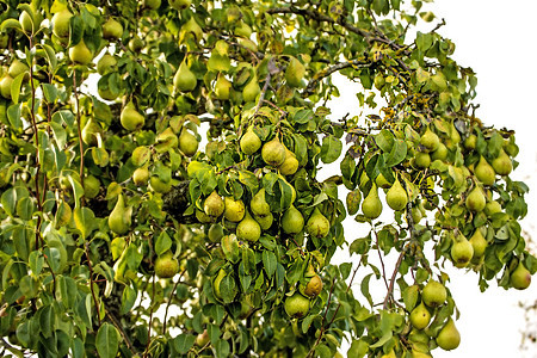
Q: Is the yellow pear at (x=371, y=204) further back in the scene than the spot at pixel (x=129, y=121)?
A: no
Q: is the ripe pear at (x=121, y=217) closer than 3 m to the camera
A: yes
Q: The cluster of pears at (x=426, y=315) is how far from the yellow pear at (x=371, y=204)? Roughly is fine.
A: roughly 0.3 m
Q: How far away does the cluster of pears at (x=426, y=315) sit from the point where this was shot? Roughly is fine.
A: roughly 2.2 m
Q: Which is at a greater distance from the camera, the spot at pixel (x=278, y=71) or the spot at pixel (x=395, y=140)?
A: the spot at pixel (x=278, y=71)
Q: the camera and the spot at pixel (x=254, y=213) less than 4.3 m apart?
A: yes
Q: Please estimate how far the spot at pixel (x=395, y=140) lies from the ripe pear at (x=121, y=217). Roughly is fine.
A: roughly 0.8 m
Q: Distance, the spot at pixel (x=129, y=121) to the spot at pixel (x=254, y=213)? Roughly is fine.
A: roughly 0.8 m
